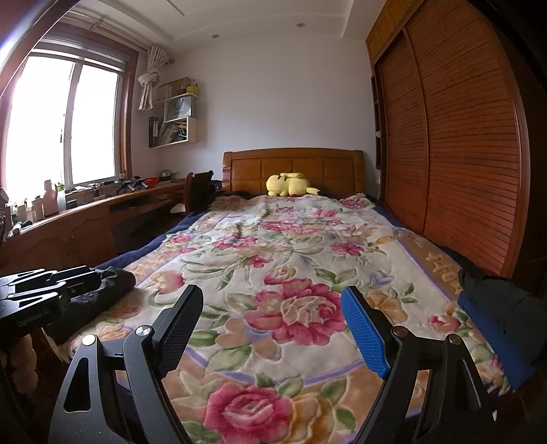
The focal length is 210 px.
Please tell me whether the surface at <379, 261> or the surface at <293, 187> is farther from the camera. the surface at <293, 187>
Please tell me whether the surface at <213, 397> or the surface at <159, 224> is farther from the camera. the surface at <159, 224>
Please tell me whether the surface at <160, 145> or the surface at <116, 107> is farther from the camera. the surface at <160, 145>
Let me check the distance from the surface at <379, 261> to the surface at <293, 187>. (in m) 1.17 metres
